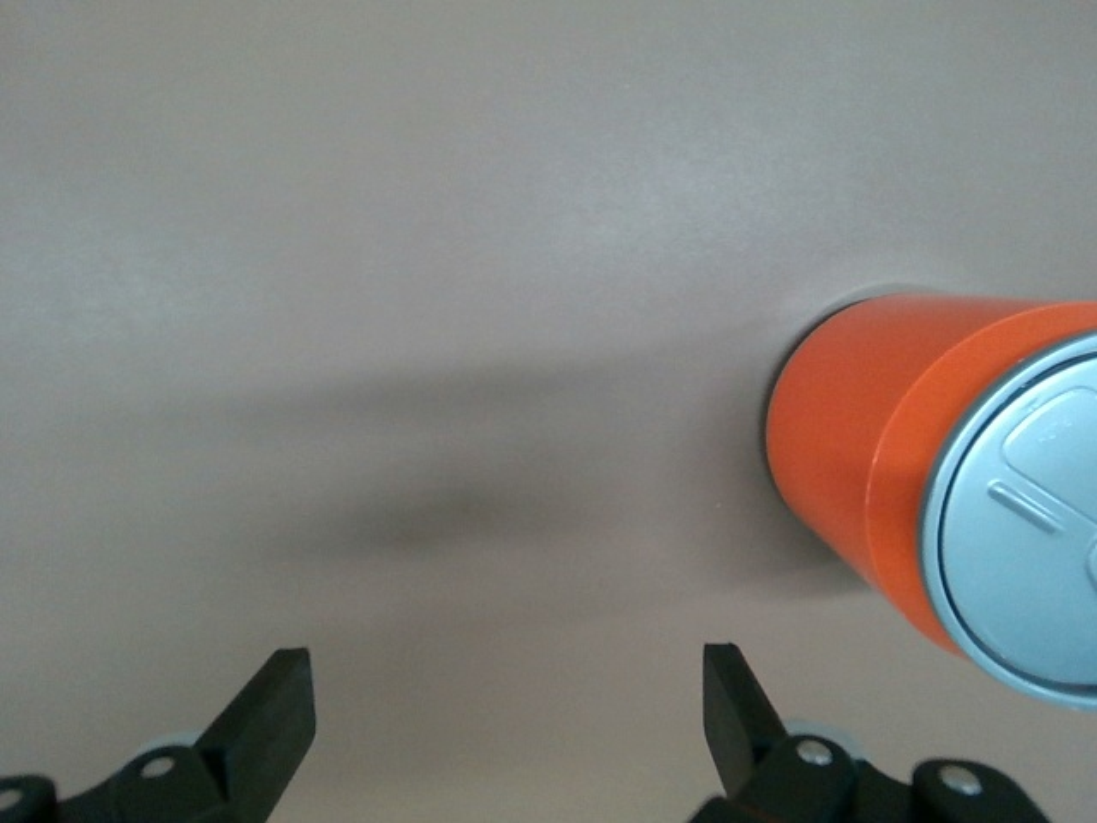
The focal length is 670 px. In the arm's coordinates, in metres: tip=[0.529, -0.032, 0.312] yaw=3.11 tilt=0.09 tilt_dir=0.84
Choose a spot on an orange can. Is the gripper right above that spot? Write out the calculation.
Orange can: at (931, 420)
Where the gripper would land: (557, 417)
Gap right in the picture ≈ 0.166 m
Gap up in the picture ≈ 0.033 m
Picture right, in the arm's axes = (cos(yaw), sin(yaw)) = (cos(3.11), sin(3.11)) = (-1.000, 0.032)
Picture up, in the arm's axes = (-sin(yaw), cos(yaw)) = (-0.032, -1.000)
Move = gap right * picture right + gap up * picture up = 0.166 * (-1.000, 0.032) + 0.033 * (-0.032, -1.000) = (-0.167, -0.028) m
Goal = tip + move = (0.529, -0.032) + (-0.167, -0.028) = (0.362, -0.060) m
Length of the move = sqrt((-0.167)^2 + (-0.028)^2) = 0.169 m
Lined up (within 0.02 m)? 0.169 >= 0.02, so no
